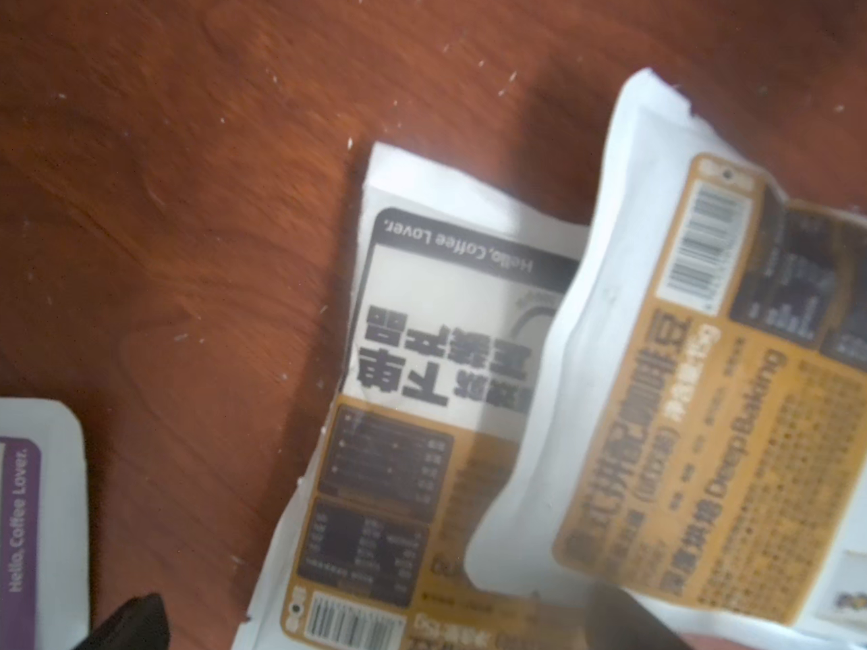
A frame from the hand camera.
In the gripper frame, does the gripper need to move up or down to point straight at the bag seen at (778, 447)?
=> up
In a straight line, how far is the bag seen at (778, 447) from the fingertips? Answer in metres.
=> 0.087
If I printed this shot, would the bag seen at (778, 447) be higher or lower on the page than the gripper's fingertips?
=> higher
